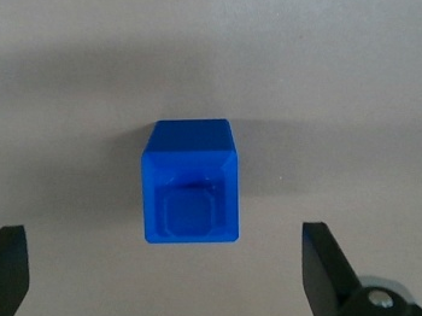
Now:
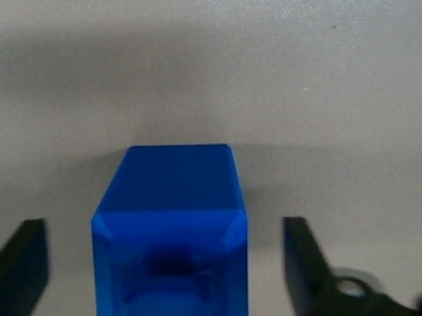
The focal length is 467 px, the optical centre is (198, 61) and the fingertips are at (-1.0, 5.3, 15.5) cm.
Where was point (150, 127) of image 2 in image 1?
[171, 107]
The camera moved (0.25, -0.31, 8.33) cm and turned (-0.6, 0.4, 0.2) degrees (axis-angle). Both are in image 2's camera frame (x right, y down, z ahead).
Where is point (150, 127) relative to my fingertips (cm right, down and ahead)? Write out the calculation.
Same point in image 1: (171, 107)
Lens distortion: small
Corrected for the turn = (171, 107) rotated by (0.6, -0.4, -0.2) degrees = (168, 102)
Parallax in y = 102 − 127 = -25 px
Pixels from centre = 102 − 61 = 41 px
Depth = (focal length × move down − pixels from centre × move ahead) / parallax = (467 × (-0.31) − 41 × 8.33) / (-25) = (-144.77 − 341.53) / (-25) = -486.3 / (-25) = 19.5 cm
Right of the camera = (x − centre x) × depth / focal length = (150 − 198) × 19.5 / 467 = -2.0 cm
Down from the camera = (y − centre y) × depth / focal length = (127 − 61) × 19.5 / 467 = 2.8 cm
From the fingertips = (right, down, depth) − fingertips = (-2.0, 2.8, 19.5) − (-1.0, 5.3, 15.5) = (-1.0, -2.5, 4.0) cm
Between the fingers? no
